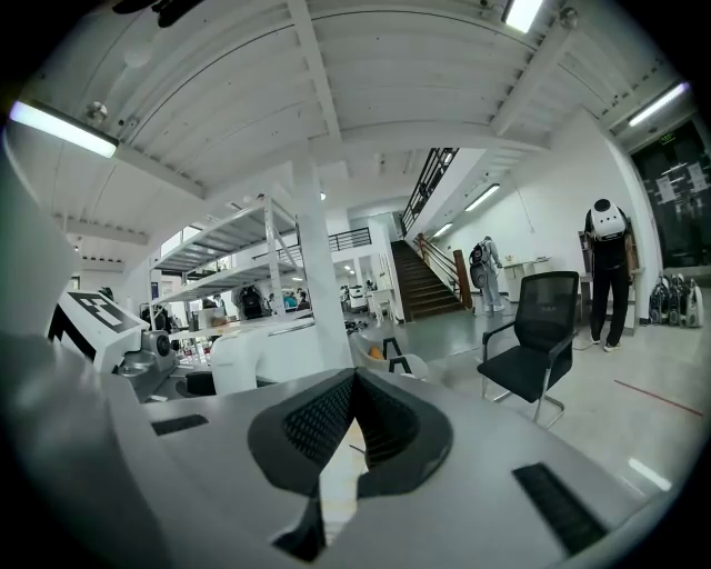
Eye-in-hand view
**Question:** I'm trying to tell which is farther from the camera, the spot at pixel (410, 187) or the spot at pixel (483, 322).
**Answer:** the spot at pixel (410, 187)

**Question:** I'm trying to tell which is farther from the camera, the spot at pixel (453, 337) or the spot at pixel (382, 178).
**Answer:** the spot at pixel (382, 178)

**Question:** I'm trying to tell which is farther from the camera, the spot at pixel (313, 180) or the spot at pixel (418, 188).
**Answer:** the spot at pixel (418, 188)

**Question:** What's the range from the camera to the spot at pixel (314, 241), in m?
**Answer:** 1.49 m

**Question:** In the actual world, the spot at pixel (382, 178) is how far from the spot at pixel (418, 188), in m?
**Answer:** 2.63 m

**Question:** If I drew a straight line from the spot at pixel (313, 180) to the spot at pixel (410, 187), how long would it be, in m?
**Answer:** 6.73 m

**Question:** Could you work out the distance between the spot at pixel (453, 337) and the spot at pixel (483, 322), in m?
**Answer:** 0.70 m

